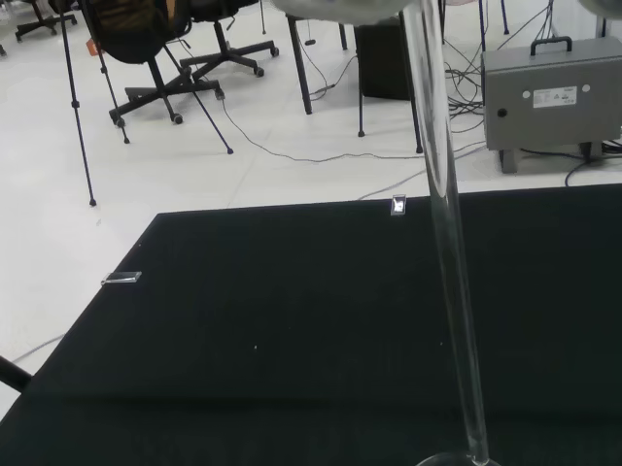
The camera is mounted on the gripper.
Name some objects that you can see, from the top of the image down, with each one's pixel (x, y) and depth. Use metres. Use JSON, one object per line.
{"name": "black office chair", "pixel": [50, 22], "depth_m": 5.097}
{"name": "black office chair", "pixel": [129, 35], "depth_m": 2.907}
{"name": "gray metal box", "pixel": [557, 95], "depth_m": 2.002}

